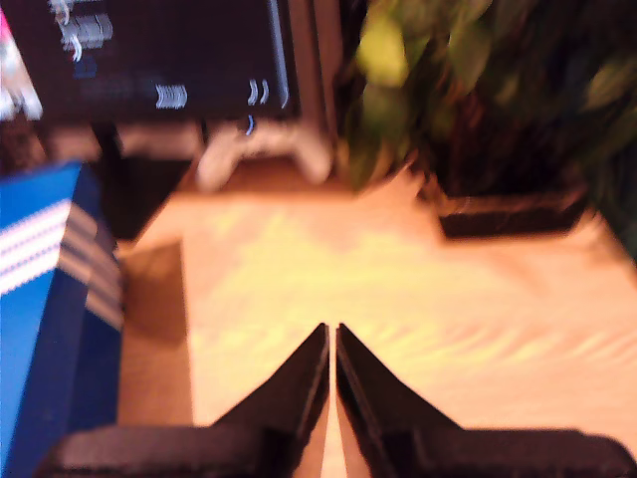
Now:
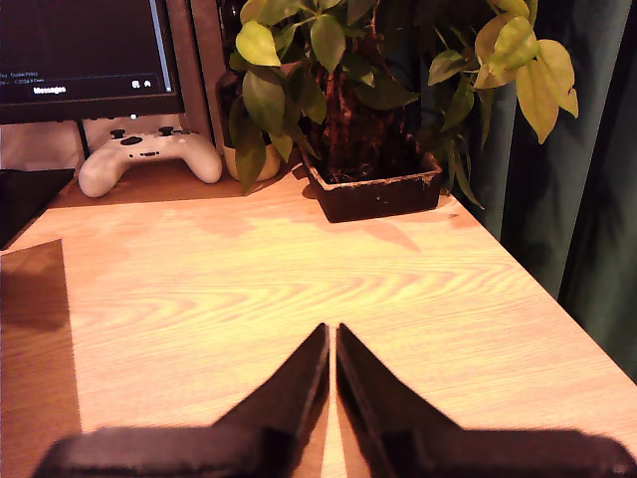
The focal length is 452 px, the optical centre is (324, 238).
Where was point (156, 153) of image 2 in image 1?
[266, 152]
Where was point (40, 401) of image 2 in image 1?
hidden
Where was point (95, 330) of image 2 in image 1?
[209, 353]
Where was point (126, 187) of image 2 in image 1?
[239, 182]
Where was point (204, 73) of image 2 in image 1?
[319, 71]
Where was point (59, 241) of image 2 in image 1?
[179, 243]
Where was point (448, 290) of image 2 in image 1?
[579, 356]
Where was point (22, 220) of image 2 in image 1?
[147, 216]
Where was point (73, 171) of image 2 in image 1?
[190, 163]
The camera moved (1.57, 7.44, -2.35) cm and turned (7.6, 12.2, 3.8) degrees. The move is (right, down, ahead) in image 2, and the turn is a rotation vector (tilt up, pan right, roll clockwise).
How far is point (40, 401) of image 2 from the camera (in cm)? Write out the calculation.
Same point in image 1: hidden, so can't triangulate
Depth ~ 28.0 cm
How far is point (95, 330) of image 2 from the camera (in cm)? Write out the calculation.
Same point in image 1: (209, 353)
Lens distortion: small
With the camera's turn undone = (209, 353) rotated by (-7.6, -12.2, -3.8) degrees = (102, 444)
Parallax in y = 444 - 330 = 114 px
Pixels from centre = 444 - 238 = 206 px
Depth = (focal length * move down - pixels from centre * move ahead) / parallax = (452 * 7.44 - 206 * (-2.35)) / 114 = (3362.88 - (-484.1)) / 114 = 3846.98 / 114 = 33.7 cm
